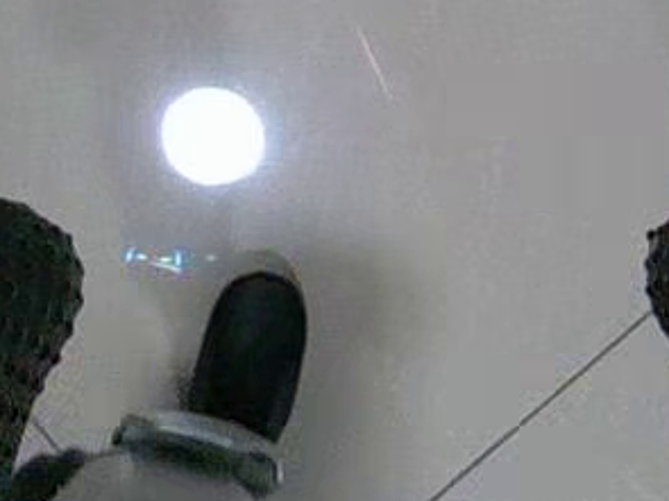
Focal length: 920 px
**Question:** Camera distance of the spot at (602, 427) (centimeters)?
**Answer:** Roughly 64 centimeters.

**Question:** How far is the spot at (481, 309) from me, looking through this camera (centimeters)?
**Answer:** Roughly 62 centimeters.

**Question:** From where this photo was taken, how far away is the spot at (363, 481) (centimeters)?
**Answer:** Its depth is about 63 centimeters.

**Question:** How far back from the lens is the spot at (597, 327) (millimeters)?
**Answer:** 624 millimeters.

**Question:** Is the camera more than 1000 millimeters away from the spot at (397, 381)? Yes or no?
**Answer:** no

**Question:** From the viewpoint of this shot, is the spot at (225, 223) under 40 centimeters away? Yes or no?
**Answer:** no

